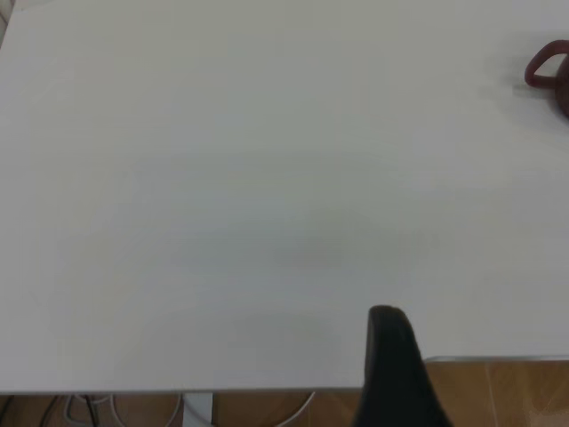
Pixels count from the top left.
I want to know how far the spot at [4, 57] is from the camera. In inches, please.
24.6
Find the depth of the spot at [135, 201]. In inches, please.
21.3
How long would a straight line from the spot at [524, 346] to the spot at [53, 181] be (inches)?
18.4
So how far away from us is the spot at [524, 346] in this picture (inches)?
18.5
Could you check which is nearer to the camera, the spot at [449, 311] or the spot at [326, 399]?
spot at [449, 311]
Depth estimate for the spot at [53, 181], please. In inches, please.
21.7
The spot at [149, 103] is less than 40 inches from camera, true?
yes
Find the distance between the spot at [326, 399] and the spot at [4, 57]. In inches, please.
38.5
